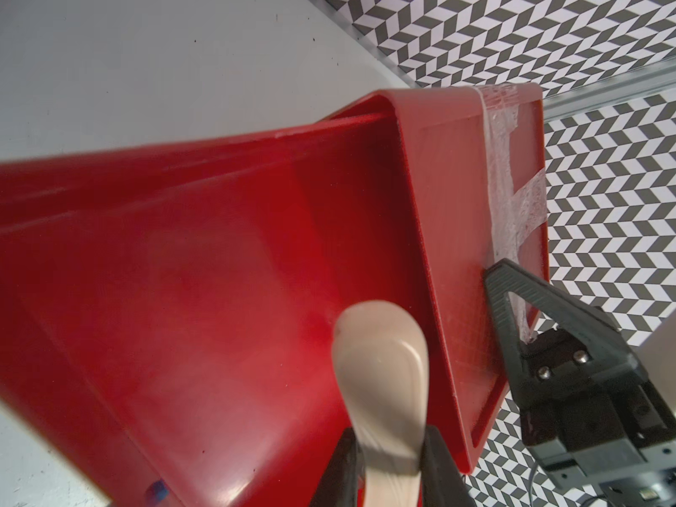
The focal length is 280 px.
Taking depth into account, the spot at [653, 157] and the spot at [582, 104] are 14.3 cm apart.
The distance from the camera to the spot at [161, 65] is 24.7 cm.
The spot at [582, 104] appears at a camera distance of 48.6 cm.
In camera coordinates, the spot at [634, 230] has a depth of 43.8 cm.
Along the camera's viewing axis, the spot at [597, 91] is 46.8 cm out.
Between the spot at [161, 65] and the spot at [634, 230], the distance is 68.1 cm.
